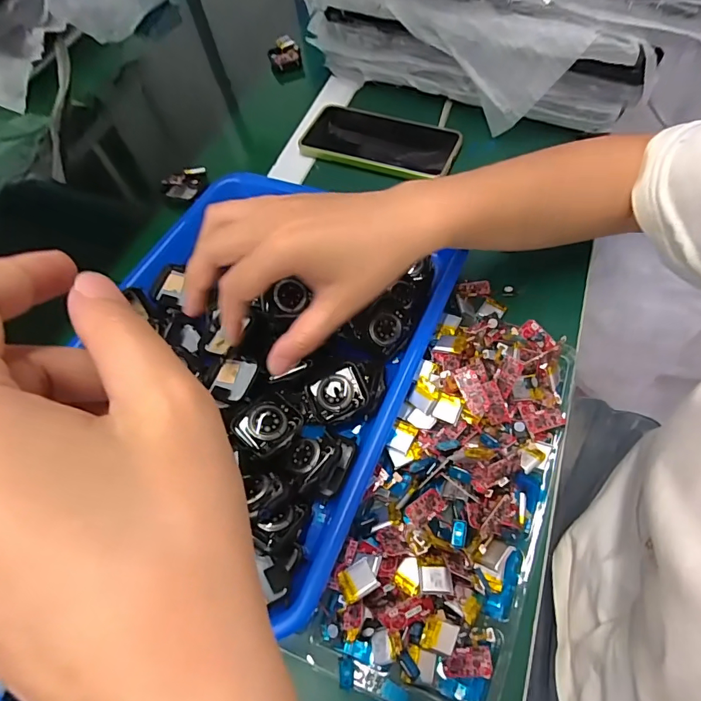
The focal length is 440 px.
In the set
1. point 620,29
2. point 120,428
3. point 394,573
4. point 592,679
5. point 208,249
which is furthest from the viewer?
point 620,29

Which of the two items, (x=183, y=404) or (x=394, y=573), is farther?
(x=394, y=573)

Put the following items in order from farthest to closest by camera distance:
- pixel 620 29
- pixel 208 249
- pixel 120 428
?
pixel 620 29 > pixel 208 249 > pixel 120 428

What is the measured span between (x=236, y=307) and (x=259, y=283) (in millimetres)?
21

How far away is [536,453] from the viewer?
27.7 cm

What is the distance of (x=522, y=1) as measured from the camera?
1.282 feet

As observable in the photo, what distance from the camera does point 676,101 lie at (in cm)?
105.5

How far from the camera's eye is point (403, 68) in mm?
493

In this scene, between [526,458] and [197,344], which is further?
[197,344]

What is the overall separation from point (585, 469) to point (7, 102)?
810 millimetres

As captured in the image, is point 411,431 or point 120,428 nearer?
point 120,428

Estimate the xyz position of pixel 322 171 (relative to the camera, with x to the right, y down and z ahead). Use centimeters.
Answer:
(-2.7, -18.2, 47.9)

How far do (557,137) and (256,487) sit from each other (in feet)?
1.462

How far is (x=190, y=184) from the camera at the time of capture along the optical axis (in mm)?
489

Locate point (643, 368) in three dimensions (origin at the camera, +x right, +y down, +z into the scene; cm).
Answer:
(45.4, 3.0, 63.4)

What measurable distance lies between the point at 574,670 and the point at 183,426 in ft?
1.351

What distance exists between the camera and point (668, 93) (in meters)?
1.037

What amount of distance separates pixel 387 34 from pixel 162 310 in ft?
1.173

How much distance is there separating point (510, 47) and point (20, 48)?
0.603 metres

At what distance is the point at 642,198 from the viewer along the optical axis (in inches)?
11.50

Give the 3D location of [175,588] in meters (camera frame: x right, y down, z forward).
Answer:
(-0.035, 0.048, 0.086)

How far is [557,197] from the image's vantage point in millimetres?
299

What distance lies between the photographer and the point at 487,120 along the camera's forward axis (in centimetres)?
47.2
